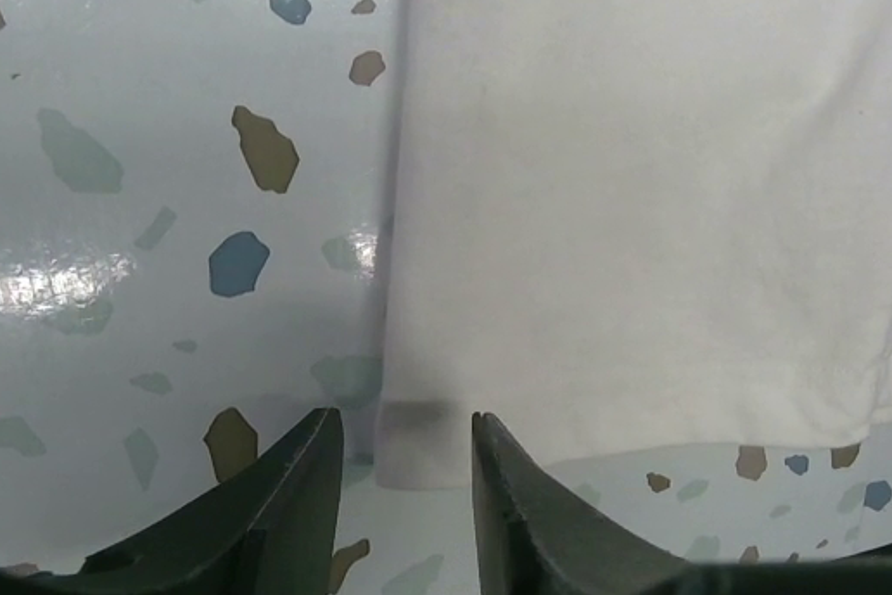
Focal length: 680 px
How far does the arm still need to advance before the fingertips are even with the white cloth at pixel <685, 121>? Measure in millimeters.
73 millimetres
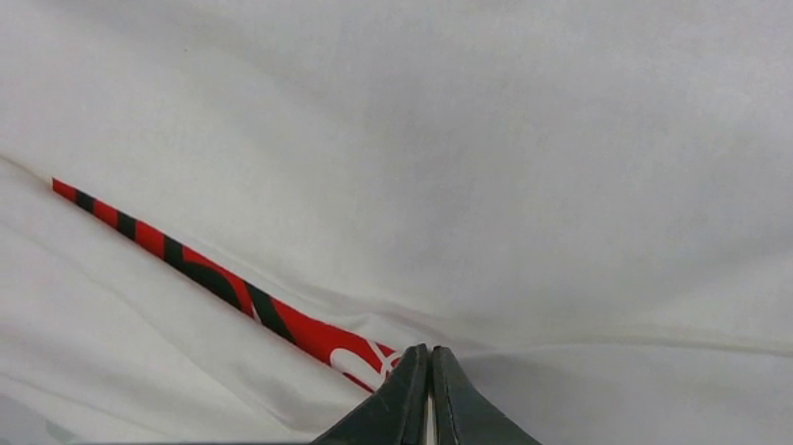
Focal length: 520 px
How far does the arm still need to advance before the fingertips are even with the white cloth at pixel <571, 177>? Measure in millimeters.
31 millimetres
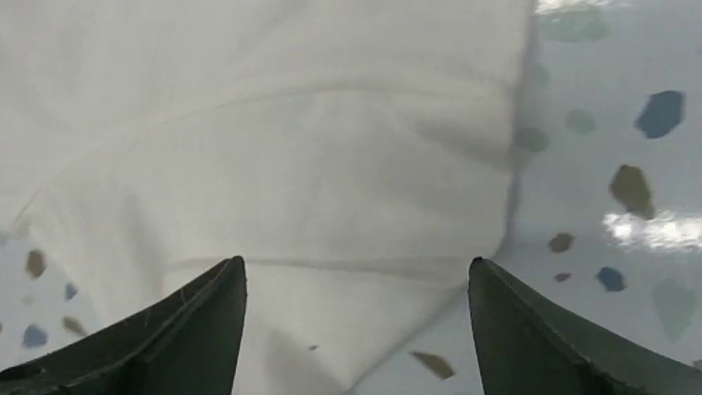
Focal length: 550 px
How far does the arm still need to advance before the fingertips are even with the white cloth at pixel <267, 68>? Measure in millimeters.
95 millimetres
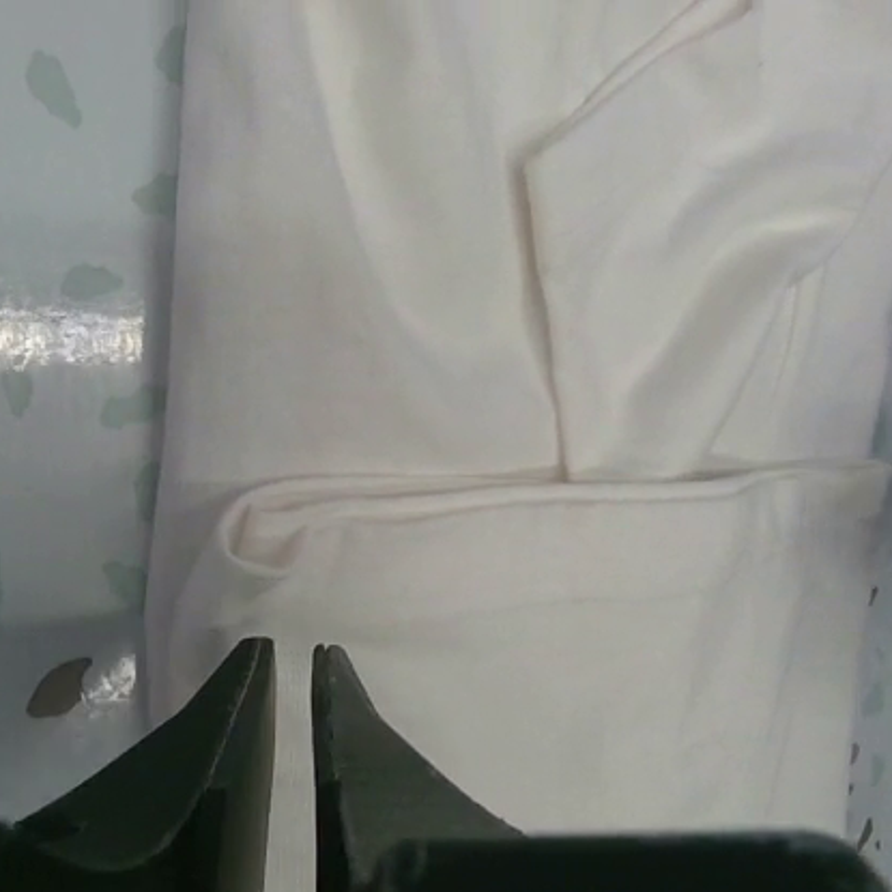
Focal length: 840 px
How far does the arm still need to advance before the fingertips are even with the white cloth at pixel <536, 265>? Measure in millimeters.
95 millimetres
